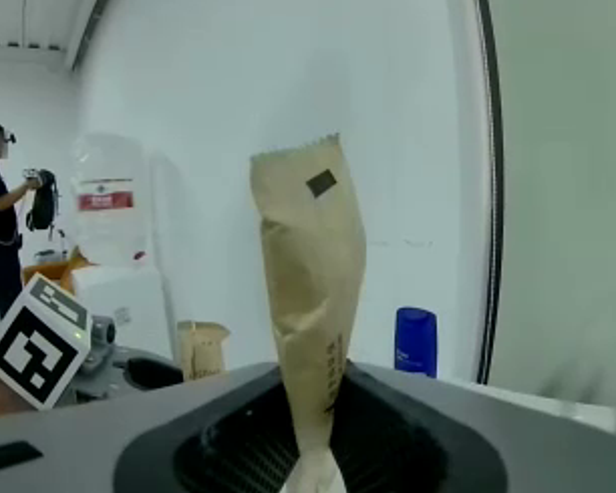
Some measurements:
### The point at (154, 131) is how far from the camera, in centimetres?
103.0 cm

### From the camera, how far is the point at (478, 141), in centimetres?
41.5 cm

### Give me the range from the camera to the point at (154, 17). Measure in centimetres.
98.4 cm

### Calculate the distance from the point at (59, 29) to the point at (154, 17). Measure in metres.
2.571 m

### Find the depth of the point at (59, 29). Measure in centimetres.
214.7 cm

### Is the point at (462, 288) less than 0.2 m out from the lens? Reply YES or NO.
NO

